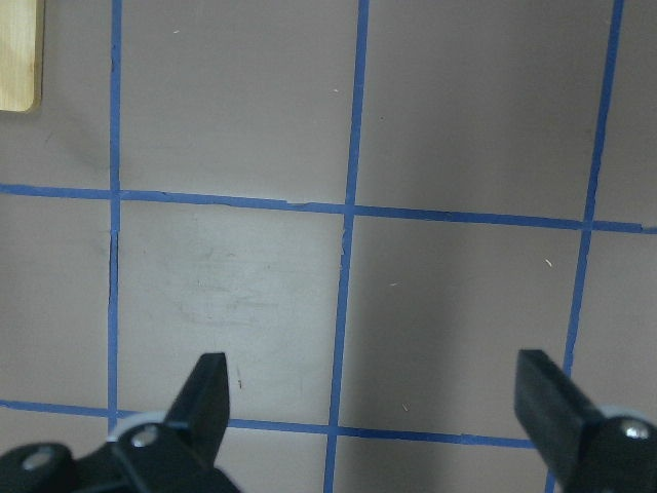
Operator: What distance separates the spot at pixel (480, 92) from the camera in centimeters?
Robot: 46.6
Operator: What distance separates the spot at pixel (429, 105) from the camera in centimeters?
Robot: 46.9
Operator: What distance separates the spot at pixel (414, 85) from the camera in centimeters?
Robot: 46.7
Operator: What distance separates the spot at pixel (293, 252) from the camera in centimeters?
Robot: 49.0
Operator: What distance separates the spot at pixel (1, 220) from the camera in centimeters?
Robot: 49.3
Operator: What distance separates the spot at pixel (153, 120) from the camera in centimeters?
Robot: 47.7
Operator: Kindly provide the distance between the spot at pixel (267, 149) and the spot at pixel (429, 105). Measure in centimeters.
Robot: 16.5
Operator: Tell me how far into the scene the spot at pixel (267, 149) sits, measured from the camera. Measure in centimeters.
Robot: 47.8
